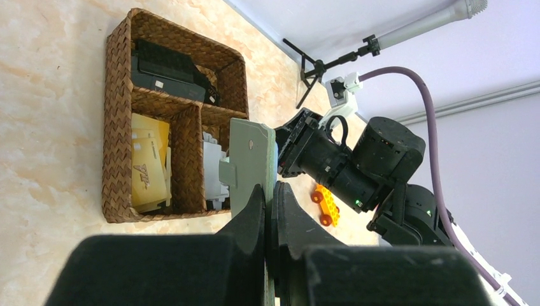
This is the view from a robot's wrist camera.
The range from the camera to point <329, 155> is 14.1 inches.
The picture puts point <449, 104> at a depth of 36.3 inches.
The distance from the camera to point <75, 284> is 1.2 inches.
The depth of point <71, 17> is 13.9 inches.
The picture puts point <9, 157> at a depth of 11.2 inches.
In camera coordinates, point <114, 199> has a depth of 12.3 inches.
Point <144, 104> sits 14.2 inches from the camera.
